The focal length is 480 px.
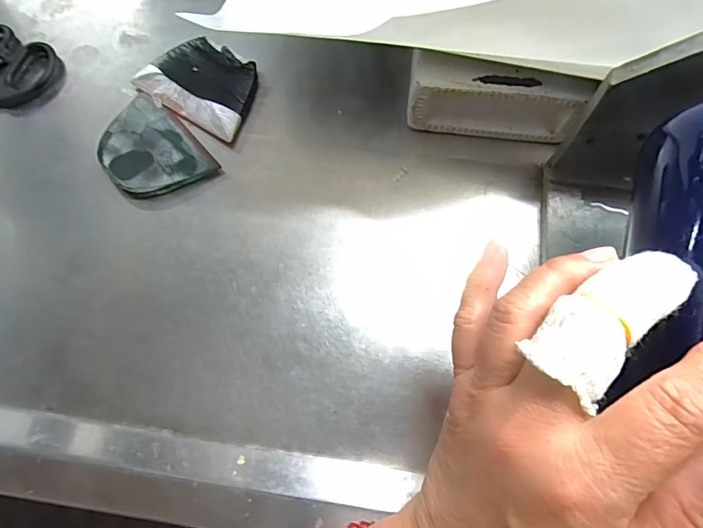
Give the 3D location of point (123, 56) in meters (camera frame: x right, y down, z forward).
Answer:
(-0.171, -0.155, 0.357)

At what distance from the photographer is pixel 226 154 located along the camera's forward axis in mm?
324

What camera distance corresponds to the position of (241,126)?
12.91 inches

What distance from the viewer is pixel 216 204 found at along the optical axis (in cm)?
31.7

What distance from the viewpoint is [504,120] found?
1.020ft

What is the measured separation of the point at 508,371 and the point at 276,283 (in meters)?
0.17

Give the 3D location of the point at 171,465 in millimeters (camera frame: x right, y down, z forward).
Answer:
(-99, 111, 263)

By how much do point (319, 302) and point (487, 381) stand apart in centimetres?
13.8

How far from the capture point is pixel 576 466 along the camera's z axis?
14.5 centimetres

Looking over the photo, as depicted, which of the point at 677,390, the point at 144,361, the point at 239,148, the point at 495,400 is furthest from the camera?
the point at 239,148

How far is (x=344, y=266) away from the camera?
30.0 centimetres

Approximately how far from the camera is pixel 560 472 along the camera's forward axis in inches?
5.73

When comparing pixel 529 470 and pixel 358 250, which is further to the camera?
pixel 358 250

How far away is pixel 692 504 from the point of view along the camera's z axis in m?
0.15

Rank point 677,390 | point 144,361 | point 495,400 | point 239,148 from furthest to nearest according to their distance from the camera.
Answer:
point 239,148
point 144,361
point 495,400
point 677,390

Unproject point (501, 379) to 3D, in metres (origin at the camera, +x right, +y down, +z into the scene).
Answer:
(0.054, 0.042, 0.173)

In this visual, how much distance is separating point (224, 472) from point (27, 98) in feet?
0.98

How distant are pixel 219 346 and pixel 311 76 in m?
0.20

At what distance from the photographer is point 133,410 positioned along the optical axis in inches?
11.03

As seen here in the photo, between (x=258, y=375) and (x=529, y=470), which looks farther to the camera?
(x=258, y=375)

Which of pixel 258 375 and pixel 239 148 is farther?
pixel 239 148

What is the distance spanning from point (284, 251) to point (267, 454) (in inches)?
4.75

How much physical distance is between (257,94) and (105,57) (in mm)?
124
